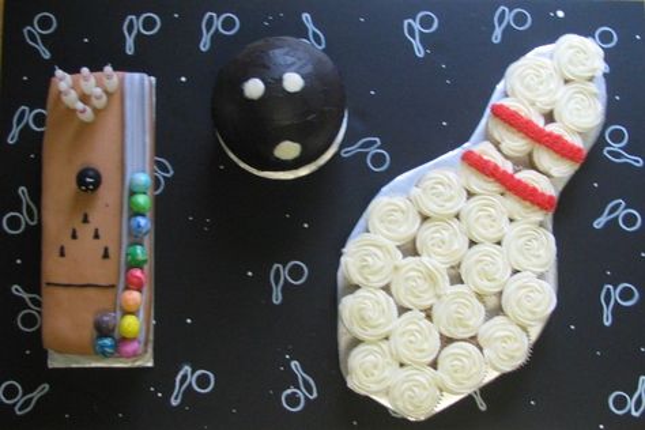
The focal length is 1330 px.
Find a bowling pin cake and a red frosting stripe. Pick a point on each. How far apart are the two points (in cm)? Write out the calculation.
Bowling pin cake: at (468, 241), depth ≈ 153.9 cm
Red frosting stripe: at (510, 181), depth ≈ 153.1 cm
Offset in the image plane ≈ 8.4 cm
Depth offset = 153.9 − 153.1 = 0.8 cm
Distance = √(offset in the image plane² + depth offset²) = √(8.4² + 0.8²) = 8.4 cm
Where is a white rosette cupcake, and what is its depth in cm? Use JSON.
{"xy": [418, 282], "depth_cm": 152.1}
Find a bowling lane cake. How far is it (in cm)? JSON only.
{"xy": [98, 221], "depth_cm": 148.8}
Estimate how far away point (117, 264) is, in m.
1.490
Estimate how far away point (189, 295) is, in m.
1.563
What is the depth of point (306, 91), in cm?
146.5
